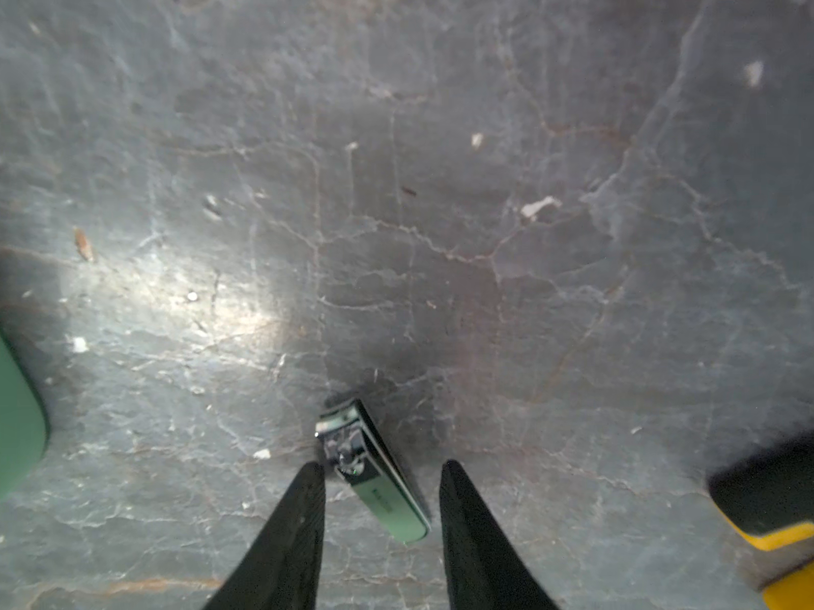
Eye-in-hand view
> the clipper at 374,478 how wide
1.3 centimetres
